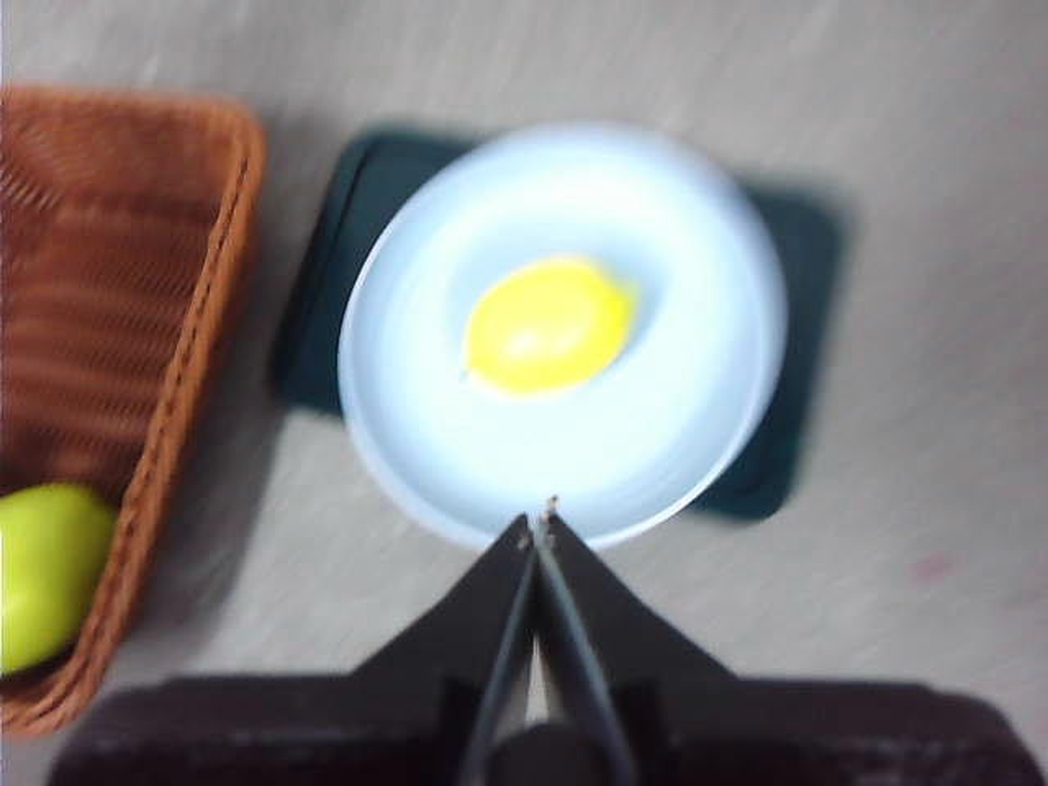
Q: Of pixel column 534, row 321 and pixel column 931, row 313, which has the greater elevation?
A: Pixel column 534, row 321.
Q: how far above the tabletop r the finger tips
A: Approximately 22.0 cm.
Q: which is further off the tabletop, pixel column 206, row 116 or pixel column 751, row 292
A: Pixel column 206, row 116.
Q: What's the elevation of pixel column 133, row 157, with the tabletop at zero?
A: Approximately 3.6 cm.
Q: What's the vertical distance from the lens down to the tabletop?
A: Approximately 34.5 cm.
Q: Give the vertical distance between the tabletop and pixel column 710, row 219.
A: Approximately 2.4 cm.
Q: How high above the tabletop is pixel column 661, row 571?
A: Approximately 0.0 cm.
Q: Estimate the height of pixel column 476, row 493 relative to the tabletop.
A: Approximately 1.7 cm.
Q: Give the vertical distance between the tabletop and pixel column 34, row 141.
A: Approximately 4.2 cm.
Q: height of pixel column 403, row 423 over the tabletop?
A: Approximately 1.9 cm.
